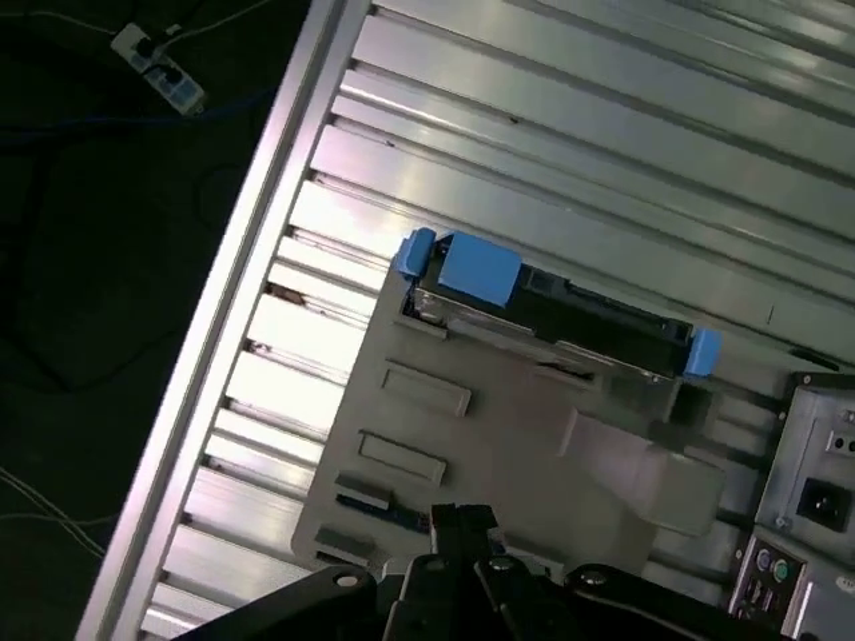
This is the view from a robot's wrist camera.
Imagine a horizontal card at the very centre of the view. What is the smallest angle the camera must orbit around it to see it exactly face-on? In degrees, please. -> 3
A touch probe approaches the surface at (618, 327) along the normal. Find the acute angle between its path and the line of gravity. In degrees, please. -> 4
